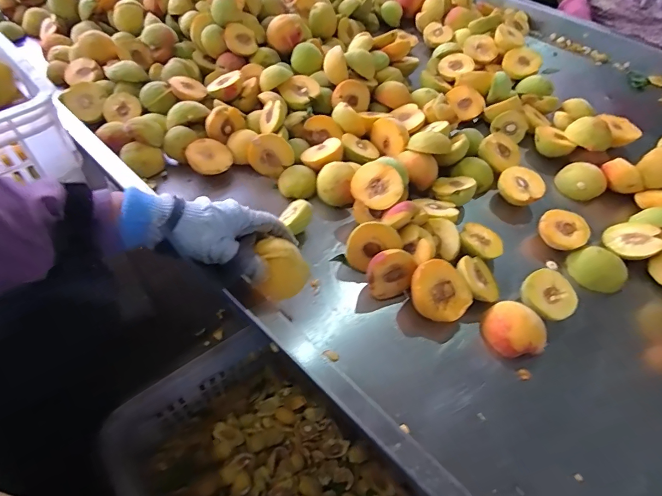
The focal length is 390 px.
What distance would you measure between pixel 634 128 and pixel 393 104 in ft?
1.377

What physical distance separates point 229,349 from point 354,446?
0.278m

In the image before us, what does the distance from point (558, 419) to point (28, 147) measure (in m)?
0.687

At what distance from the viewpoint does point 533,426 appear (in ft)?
1.408

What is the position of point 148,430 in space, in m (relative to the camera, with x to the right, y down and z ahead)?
(-0.276, 0.277, 0.559)

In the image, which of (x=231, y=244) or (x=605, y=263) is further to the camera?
(x=605, y=263)

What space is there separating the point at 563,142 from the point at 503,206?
0.173m

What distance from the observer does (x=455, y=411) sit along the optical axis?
424mm

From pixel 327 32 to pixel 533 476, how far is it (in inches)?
33.72

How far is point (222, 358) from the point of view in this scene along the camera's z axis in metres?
0.555

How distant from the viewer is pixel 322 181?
22.49 inches

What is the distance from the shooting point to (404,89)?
74.1 centimetres

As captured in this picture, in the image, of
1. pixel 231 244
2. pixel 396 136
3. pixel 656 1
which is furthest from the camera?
pixel 656 1

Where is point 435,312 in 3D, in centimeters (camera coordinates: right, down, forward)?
(12.0, 7.6, 46.8)

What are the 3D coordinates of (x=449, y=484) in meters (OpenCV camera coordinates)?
(0.096, 0.196, 0.331)

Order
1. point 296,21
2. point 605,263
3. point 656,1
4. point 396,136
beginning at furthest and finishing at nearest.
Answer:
point 656,1, point 296,21, point 396,136, point 605,263

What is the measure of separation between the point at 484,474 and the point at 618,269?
0.336 meters

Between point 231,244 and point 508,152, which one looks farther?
point 508,152

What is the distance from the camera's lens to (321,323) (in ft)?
1.564

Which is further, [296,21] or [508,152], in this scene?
[296,21]

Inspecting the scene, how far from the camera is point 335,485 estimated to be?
2.045 feet

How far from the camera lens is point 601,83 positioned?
0.907m

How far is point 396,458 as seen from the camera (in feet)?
1.119
